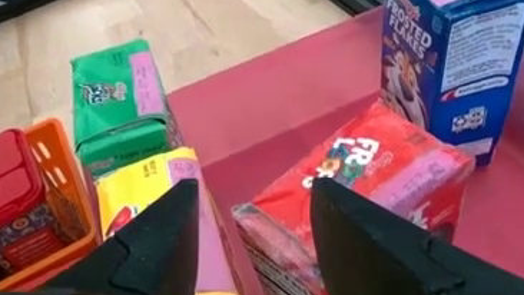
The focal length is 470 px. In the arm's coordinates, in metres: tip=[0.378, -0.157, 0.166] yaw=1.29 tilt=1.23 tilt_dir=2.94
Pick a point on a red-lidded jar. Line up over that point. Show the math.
Red-lidded jar: at (0, 208)
Where the gripper would land: below the picture
Offset right in the picture ≈ -0.135 m
Offset up in the picture ≈ 0.075 m
Picture right, in the arm's axes = (cos(yaw), sin(yaw)) = (cos(1.29), sin(1.29)) = (0.277, 0.961)
Picture up, in the arm's axes = (-sin(yaw), cos(yaw)) = (-0.961, 0.277)
Move = offset right × picture right + offset up × picture up = -0.135 × (0.277, 0.961) + 0.075 × (-0.961, 0.277) = (-0.109, -0.109) m
Target = tip + move = (0.378, -0.157) + (-0.109, -0.109) = (0.269, -0.266) m
Length of the move = √((-0.109)² + (-0.109)²) = 0.154 m
Already lined up (within 0.02 m)? 0.154 ≥ 0.02, so no
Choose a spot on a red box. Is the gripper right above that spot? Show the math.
Red box: at (382, 156)
Where the gripper would land: below the picture
Offset right in the picture ≈ 0.041 m
Offset up in the picture ≈ 0.039 m
Picture right, in the arm's axes = (cos(yaw), sin(yaw)) = (cos(1.29), sin(1.29)) = (0.277, 0.961)
Picture up, in the arm's axes = (-sin(yaw), cos(yaw)) = (-0.961, 0.277)
Move = offset right × picture right + offset up × picture up = 0.041 × (0.277, 0.961) + 0.039 × (-0.961, 0.277) = (-0.026, 0.050) m
Target = tip + move = (0.378, -0.157) + (-0.026, 0.050) = (0.352, -0.107) m
Length of the move = √((-0.026)² + 0.050²) = 0.056 m
Lined up (within 0.02 m)? 0.056 ≥ 0.02, so no
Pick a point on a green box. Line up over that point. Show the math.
Green box: at (125, 131)
Where the gripper would land: below the picture
Offset right in the picture ≈ -0.056 m
Offset up in the picture ≈ 0.075 m
Picture right, in the arm's axes = (cos(yaw), sin(yaw)) = (cos(1.29), sin(1.29)) = (0.277, 0.961)
Picture up, in the arm's axes = (-sin(yaw), cos(yaw)) = (-0.961, 0.277)
Move = offset right × picture right + offset up × picture up = -0.056 × (0.277, 0.961) + 0.075 × (-0.961, 0.277) = (-0.088, -0.033) m
Target = tip + move = (0.378, -0.157) + (-0.088, -0.033) = (0.290, -0.190) m
Length of the move = √((-0.088)² + (-0.033)²) = 0.094 m
Already lined up (within 0.02 m)? 0.094 ≥ 0.02, so no
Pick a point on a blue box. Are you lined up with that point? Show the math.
Blue box: at (458, 0)
Where the gripper would land: below the picture
Offset right in the picture ≈ 0.096 m
Offset up in the picture ≈ 0.121 m
Picture right, in the arm's axes = (cos(yaw), sin(yaw)) = (cos(1.29), sin(1.29)) = (0.277, 0.961)
Picture up, in the arm's axes = (-sin(yaw), cos(yaw)) = (-0.961, 0.277)
Move = offset right × picture right + offset up × picture up = 0.096 × (0.277, 0.961) + 0.121 × (-0.961, 0.277) = (-0.090, 0.126) m
Target = tip + move = (0.378, -0.157) + (-0.090, 0.126) = (0.288, -0.031) m
Length of the move = √((-0.090)² + 0.126²) = 0.155 m
Lined up (within 0.02 m)? 0.155 ≥ 0.02, so no
